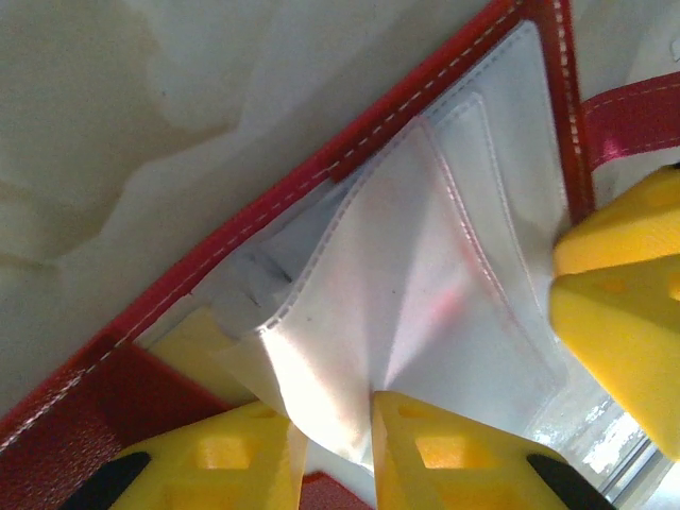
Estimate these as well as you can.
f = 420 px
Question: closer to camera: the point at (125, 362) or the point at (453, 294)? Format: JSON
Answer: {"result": "point at (125, 362)"}

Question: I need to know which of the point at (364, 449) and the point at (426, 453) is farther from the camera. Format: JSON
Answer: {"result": "point at (364, 449)"}

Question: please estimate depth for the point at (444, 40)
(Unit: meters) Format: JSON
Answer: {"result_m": 0.08}

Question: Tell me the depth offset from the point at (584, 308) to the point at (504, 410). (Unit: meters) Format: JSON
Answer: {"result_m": 0.05}

